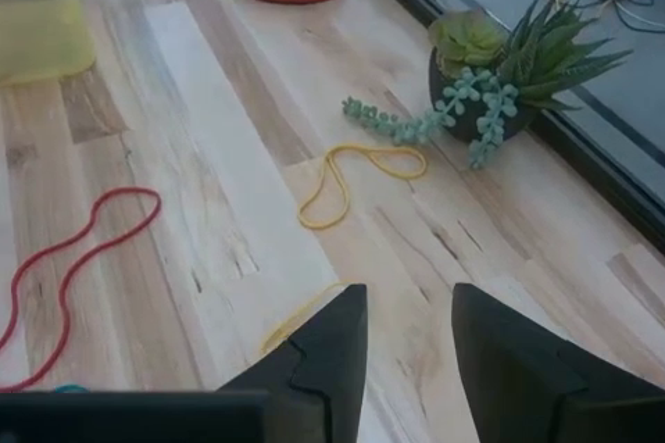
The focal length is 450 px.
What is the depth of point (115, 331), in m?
0.256
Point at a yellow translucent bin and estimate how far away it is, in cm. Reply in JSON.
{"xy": [3, 21], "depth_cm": 33.3}
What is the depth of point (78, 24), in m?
0.363
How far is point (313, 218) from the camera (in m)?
0.321
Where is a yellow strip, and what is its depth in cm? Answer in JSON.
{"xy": [371, 152], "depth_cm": 36.8}
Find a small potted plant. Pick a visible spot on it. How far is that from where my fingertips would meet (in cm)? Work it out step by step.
Where the fingertips would meet: pixel (413, 300), depth ~ 10.9 cm
Small potted plant: pixel (500, 72), depth ~ 32.3 cm
Ahead = object depth - fingertip depth = 32.3 - 10.9 = 21.4 cm
Right of the fingertips ~ 8.3 cm
Down from the fingertips ~ -12.6 cm
Total distance = sqrt(ahead**2 + right**2 + down**2) = sqrt(21.4**2 + 8.3**2 + (-12.6)**2) = 26.2 cm
